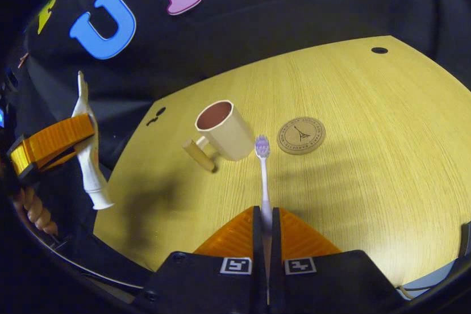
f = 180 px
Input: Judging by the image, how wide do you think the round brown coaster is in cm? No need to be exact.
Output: ~9 centimetres
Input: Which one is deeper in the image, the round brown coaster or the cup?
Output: the round brown coaster
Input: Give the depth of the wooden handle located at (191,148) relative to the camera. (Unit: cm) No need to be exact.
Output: ~30 centimetres
